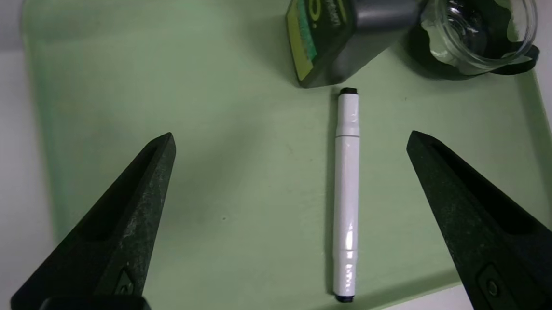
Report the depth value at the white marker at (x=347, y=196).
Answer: 22.1 cm
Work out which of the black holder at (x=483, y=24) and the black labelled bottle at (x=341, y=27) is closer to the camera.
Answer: the black labelled bottle
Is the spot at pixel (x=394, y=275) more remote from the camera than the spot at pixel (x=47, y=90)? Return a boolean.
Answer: true
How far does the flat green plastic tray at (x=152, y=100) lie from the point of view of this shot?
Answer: 21.5 cm
